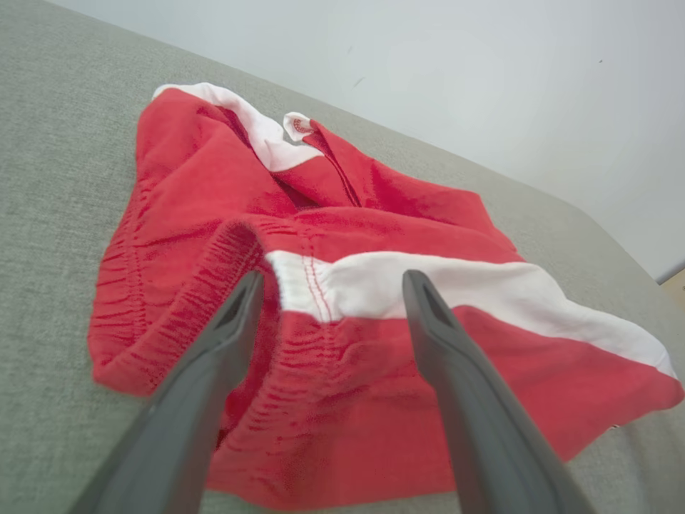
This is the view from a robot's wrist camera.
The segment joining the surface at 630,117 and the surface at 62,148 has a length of 94.2 centimeters.
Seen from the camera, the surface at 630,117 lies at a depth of 71.6 centimeters.
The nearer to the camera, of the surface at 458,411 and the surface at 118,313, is the surface at 458,411.
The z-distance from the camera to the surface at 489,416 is 6.5 centimeters.
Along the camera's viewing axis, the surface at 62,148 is 16.4 centimeters out.
